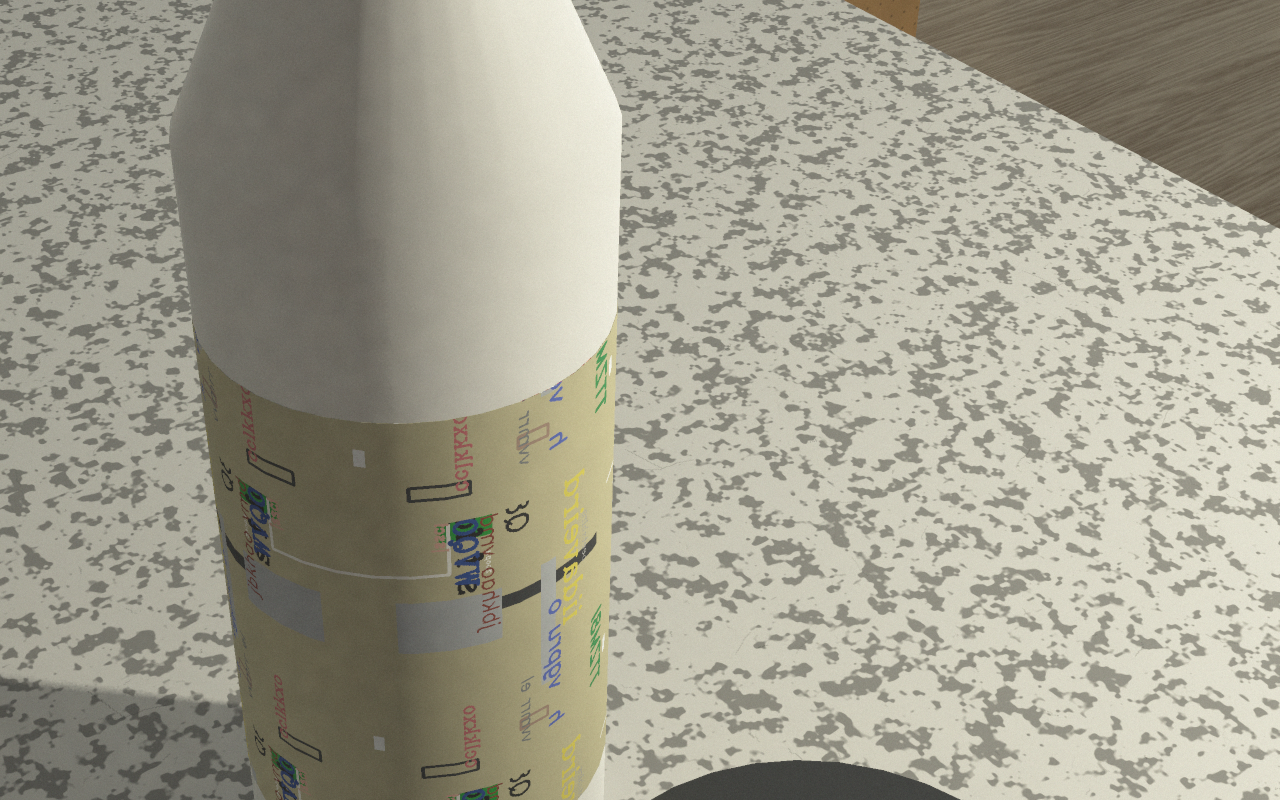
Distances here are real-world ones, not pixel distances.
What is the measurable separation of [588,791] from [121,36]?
46.4cm

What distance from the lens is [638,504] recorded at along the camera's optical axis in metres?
0.540

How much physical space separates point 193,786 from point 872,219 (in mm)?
321

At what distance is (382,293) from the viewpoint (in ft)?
0.998

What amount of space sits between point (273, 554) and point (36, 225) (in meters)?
0.343

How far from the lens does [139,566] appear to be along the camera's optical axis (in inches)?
20.20

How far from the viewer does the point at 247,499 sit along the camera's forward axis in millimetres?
343

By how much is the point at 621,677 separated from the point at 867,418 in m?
0.132

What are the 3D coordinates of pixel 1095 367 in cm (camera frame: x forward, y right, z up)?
(60.0, 14.1, 1.0)

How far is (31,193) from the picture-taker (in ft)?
2.180

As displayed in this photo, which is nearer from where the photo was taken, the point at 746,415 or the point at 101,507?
the point at 101,507

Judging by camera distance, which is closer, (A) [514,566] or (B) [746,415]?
(A) [514,566]

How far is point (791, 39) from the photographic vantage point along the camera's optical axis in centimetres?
77.8

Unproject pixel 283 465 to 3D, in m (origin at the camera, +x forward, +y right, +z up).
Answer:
(0.331, -0.061, -0.011)

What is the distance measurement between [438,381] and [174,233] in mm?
357

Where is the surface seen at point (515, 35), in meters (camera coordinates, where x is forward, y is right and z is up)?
(0.300, -0.019, 0.056)

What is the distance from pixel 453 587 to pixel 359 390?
0.046 metres

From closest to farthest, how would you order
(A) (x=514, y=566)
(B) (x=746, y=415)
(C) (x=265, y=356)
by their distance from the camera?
1. (C) (x=265, y=356)
2. (A) (x=514, y=566)
3. (B) (x=746, y=415)

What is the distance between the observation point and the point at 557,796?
1.284 feet

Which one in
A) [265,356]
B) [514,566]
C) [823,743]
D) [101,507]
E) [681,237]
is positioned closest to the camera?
[265,356]

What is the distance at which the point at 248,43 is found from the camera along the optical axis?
0.980ft

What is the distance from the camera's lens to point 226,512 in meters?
0.354

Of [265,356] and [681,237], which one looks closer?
[265,356]
